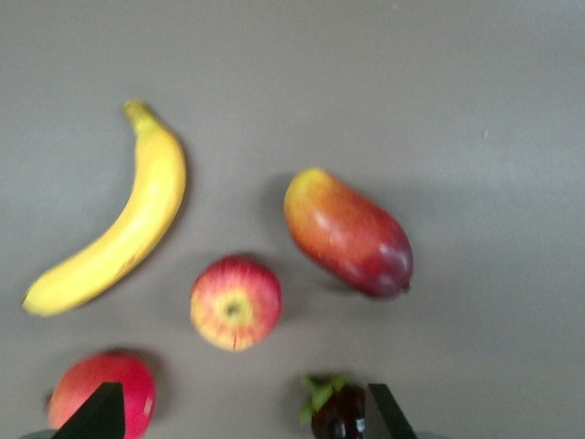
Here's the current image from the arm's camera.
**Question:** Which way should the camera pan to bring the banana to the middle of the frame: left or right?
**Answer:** left

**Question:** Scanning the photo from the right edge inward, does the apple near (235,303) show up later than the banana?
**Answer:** no

